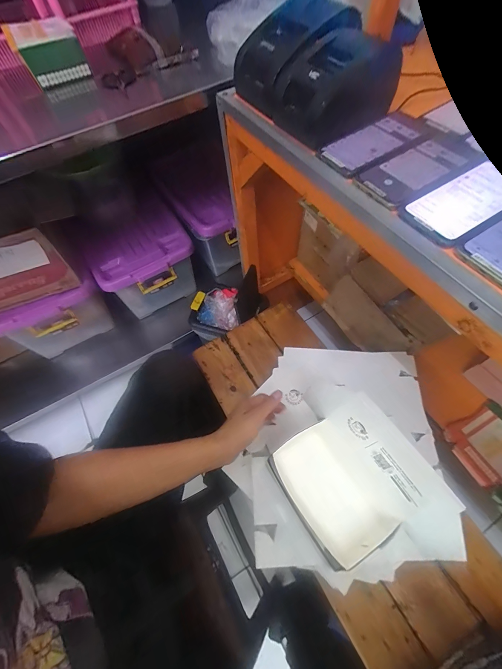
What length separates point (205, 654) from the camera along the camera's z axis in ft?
1.195

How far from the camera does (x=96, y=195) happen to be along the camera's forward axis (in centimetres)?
97.0

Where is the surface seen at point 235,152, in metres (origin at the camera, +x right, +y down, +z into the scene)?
(-0.033, -0.383, 0.602)

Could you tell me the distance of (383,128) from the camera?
438 millimetres

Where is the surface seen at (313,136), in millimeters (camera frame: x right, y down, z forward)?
(90, -284, 411)

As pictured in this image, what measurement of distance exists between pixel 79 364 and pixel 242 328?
87.0 centimetres

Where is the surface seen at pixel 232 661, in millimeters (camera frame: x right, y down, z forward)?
(-26, 442, 385)

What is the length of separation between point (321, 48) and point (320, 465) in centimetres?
67.6

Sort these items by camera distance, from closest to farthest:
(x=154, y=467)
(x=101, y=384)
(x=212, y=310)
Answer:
(x=154, y=467) → (x=212, y=310) → (x=101, y=384)

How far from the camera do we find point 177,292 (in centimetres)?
118.0

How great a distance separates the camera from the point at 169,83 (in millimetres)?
665

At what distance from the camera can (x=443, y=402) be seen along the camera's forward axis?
0.770 metres

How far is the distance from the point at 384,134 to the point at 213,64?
0.487 m

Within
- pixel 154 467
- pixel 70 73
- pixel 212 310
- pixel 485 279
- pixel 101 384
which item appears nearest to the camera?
pixel 485 279

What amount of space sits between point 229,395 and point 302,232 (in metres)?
0.591

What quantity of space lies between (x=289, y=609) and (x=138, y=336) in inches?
41.56

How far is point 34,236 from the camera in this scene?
0.745 meters

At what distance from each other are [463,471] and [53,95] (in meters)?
1.273

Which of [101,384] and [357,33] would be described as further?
[101,384]

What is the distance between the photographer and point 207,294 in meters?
0.962

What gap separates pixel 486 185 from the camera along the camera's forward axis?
36.5 centimetres

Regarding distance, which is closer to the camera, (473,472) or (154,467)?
(154,467)
